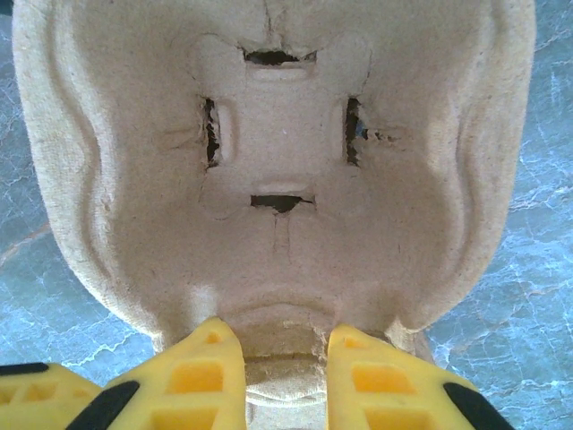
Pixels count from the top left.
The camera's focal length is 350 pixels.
Taking the point at x=530, y=122 as the reference, the point at x=37, y=259 is farther away by 61 mm.
The point at x=359, y=166 and the point at x=530, y=122 are 96 mm apart.
Of the point at x=359, y=166 and the point at x=405, y=168, the more remote from the camera is the point at x=359, y=166.
Between the point at x=152, y=151 and the point at x=14, y=224, the nearer to the camera turns out to be the point at x=152, y=151.
Taking depth into account, the point at x=405, y=168 and the point at x=14, y=224 are 233 mm apart.
